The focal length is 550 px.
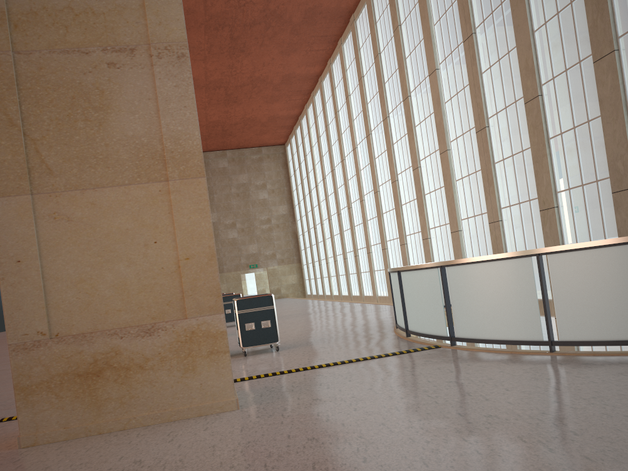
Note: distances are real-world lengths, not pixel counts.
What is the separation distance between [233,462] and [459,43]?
2054 cm

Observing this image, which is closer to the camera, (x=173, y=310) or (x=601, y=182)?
(x=173, y=310)

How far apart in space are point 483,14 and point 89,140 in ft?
54.9

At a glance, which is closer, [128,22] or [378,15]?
[128,22]

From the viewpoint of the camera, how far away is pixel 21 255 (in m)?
7.82

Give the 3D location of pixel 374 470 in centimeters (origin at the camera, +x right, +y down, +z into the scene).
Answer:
(55, 212, 488)

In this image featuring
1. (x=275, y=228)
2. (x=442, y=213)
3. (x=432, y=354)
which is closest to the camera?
(x=432, y=354)

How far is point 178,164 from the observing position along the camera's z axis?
8359 millimetres

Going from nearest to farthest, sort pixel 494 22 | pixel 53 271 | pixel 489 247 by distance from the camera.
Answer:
pixel 53 271
pixel 494 22
pixel 489 247

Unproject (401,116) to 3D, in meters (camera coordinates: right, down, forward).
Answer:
(4.52, -6.13, 29.08)

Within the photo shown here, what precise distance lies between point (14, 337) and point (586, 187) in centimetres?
1483

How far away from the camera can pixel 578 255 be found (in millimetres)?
8797

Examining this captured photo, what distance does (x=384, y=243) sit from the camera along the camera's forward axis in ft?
110

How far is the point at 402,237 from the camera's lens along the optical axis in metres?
30.4

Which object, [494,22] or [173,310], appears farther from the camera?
[494,22]

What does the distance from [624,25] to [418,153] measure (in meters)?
13.5

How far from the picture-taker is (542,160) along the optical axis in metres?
17.6

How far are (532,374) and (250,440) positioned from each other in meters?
4.17

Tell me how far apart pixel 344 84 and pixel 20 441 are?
110 feet

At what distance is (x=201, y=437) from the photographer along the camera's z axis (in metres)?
6.81

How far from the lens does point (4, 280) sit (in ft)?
25.4

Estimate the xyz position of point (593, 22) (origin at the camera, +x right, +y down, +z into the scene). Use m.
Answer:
(7.34, -5.57, 14.93)

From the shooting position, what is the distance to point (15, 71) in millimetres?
8091
